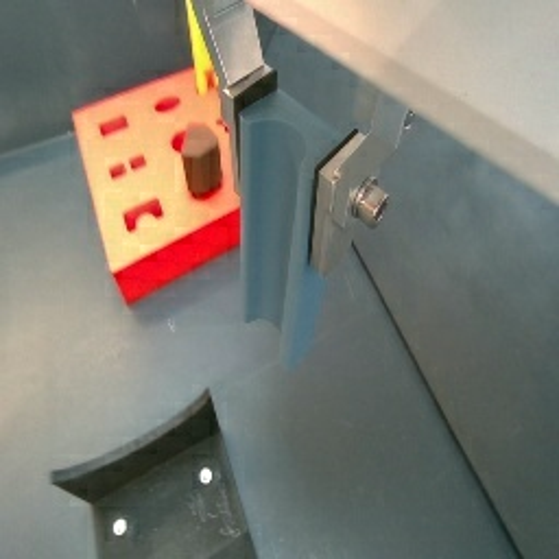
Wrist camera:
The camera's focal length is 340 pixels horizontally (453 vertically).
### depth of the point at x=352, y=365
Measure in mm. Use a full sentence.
From the lens, the point at x=352, y=365 is about 361 mm away.

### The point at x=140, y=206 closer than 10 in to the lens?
nope

